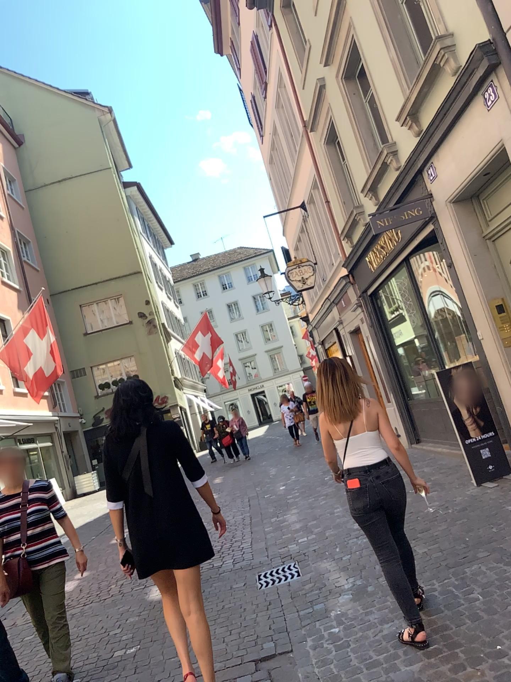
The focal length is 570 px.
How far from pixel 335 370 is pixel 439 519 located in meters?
2.41

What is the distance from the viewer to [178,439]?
3.10 metres

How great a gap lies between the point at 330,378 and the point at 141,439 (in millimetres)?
1089

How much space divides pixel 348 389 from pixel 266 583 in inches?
85.3

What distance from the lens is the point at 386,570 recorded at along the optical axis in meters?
3.07

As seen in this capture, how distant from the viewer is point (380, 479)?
3.09 m

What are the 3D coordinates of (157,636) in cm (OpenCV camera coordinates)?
(-73, 217, 416)

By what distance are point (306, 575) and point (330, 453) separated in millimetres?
1690

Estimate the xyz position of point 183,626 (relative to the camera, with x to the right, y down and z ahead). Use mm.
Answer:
(-384, 1514, 3010)

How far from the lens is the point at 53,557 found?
3.70 m

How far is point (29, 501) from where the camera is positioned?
3.74 m

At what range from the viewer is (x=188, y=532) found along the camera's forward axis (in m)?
2.86

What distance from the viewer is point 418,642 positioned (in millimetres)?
2885

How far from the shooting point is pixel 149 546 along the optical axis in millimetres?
2867

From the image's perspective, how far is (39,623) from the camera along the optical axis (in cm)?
374

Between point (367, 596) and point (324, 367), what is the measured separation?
65.2 inches

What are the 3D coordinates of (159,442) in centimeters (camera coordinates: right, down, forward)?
(-51, 54, 298)
